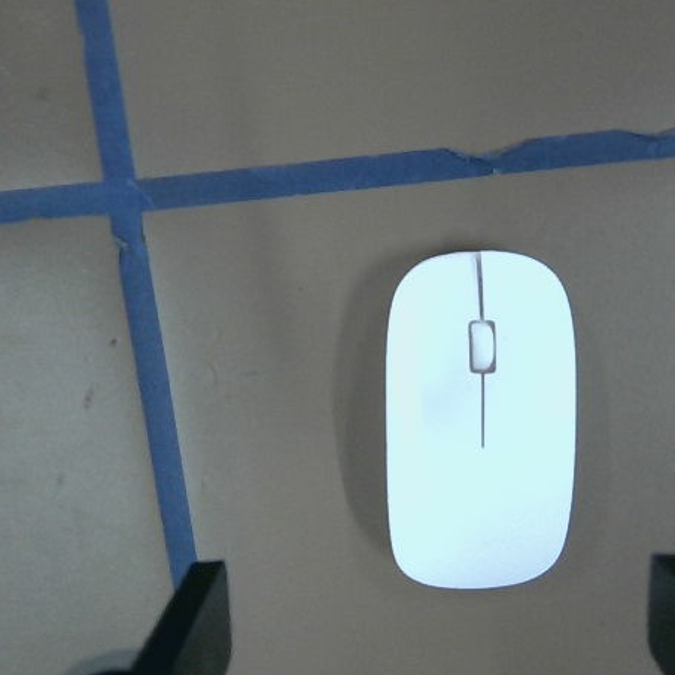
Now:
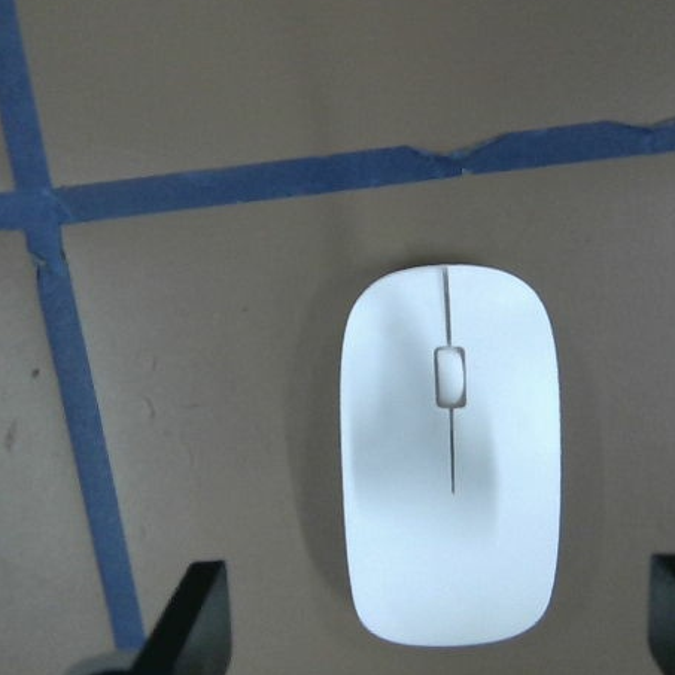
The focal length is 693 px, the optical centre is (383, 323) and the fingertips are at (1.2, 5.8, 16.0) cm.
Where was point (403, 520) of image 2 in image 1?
[437, 471]
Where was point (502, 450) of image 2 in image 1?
[526, 411]
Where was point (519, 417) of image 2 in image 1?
[541, 383]
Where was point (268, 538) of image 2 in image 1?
[314, 491]
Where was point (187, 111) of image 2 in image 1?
[257, 113]
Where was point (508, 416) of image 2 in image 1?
[532, 381]
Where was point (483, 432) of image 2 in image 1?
[510, 395]
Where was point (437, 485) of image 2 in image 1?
[468, 441]
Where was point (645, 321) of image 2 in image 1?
[650, 303]
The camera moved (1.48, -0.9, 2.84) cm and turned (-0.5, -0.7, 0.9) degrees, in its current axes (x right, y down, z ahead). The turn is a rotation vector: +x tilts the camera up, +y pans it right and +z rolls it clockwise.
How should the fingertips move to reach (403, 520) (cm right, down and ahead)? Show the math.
Same point in image 1: (437, 471)
Lens distortion: small
With the camera's turn undone = (437, 471) rotated by (0.5, 0.7, -0.9) degrees = (448, 464)
Disparity in y = 464 - 520 = -56 px
Pixels from centre = 464 - 323 = 141 px
Depth = (focal length * move down - pixels from centre * move ahead) / disparity = (693 * (-0.9) - 141 * 2.84) / (-56) = (-623.7 - 400.44) / (-56) = -1024.14 / (-56) = 18.3 cm
Right of the camera = (x - centre x) * depth / focal length = (403 - 383) * 18.3 / 693 = 0.5 cm
Down from the camera = (y - centre y) * depth / focal length = (520 - 323) * 18.3 / 693 = 5.2 cm
Offset = (right, down, depth) - fingertips = (0.5, 5.2, 18.3) - (1.2, 5.8, 16.0) = (-0.7, -0.6, 2.3) cm
Is that point where the fingertips would close? no
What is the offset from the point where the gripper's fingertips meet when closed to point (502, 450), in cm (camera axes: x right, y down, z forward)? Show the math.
Same point in image 1: (526, 411)
Lens distortion: small
With the camera's turn undone = (526, 411) rotated by (0.5, 0.7, -0.9) degrees = (536, 403)
Disparity in y = 403 - 450 = -47 px
Pixels from centre = 403 - 323 = 80 px
Depth = (focal length * move down - pixels from centre * move ahead) / disparity = (693 * (-0.9) - 80 * 2.84) / (-47) = (-623.7 - 227.2) / (-47) = -850.9 / (-47) = 18.1 cm
Right of the camera = (x - centre x) * depth / focal length = (502 - 383) * 18.1 / 693 = 3.1 cm
Down from the camera = (y - centre y) * depth / focal length = (450 - 323) * 18.1 / 693 = 3.3 cm
Offset = (right, down, depth) - fingertips = (3.1, 3.3, 18.1) - (1.2, 5.8, 16.0) = (1.9, -2.5, 2.1) cm
Is that point where the fingertips would close? no
